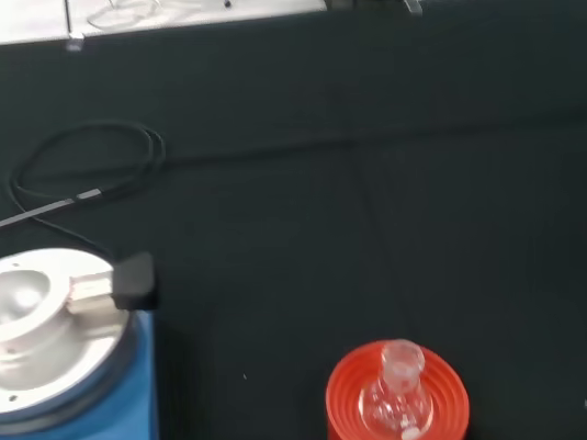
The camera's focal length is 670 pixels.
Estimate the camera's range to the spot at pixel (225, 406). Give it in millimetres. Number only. 512
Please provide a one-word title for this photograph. Laboratory
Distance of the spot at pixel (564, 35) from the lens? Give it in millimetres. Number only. 893
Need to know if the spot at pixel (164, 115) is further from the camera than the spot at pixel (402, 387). Yes.
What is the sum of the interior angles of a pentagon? 540 degrees
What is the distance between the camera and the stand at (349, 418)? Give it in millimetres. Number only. 455
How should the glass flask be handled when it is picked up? It should be grasped gently by the neck and lifted straight up, as glass may break easily.
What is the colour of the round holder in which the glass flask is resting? Red
